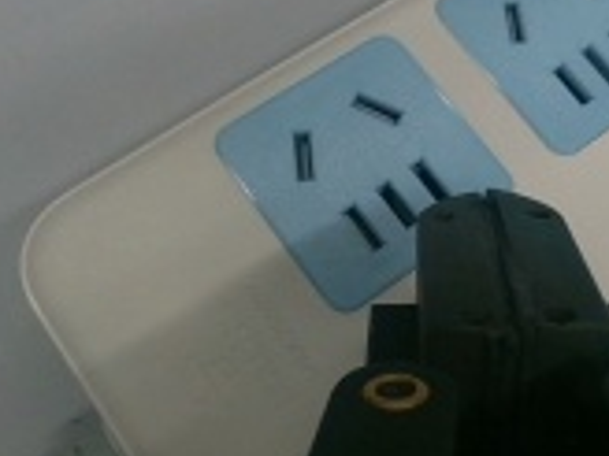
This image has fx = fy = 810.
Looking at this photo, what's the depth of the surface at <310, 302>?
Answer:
approx. 11.5 cm
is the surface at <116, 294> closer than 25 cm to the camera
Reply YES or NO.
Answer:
YES
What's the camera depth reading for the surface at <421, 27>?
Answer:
approx. 12.8 cm
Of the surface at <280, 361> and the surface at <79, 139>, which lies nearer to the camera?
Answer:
the surface at <280, 361>
